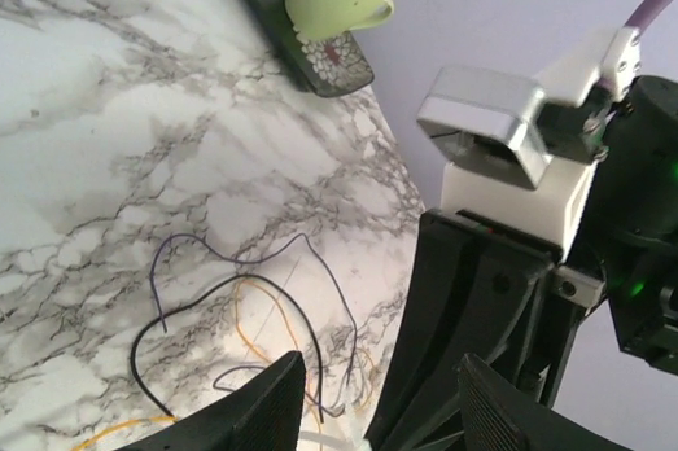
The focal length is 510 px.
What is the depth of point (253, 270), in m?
0.408
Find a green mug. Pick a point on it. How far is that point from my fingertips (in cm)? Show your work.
Where the fingertips would meet: pixel (365, 358), depth ≈ 15.0 cm
Green mug: pixel (323, 11), depth ≈ 56.6 cm
Ahead = object depth - fingertip depth = 56.6 - 15.0 = 41.6 cm
Right of the fingertips ≈ -6.6 cm
Down from the fingertips ≈ -33.9 cm
Total distance = √(ahead² + right² + down²) = √(41.6² + (-6.6)² + (-33.9)²) = 54.1 cm
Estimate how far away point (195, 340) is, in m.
0.338
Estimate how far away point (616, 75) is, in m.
0.168
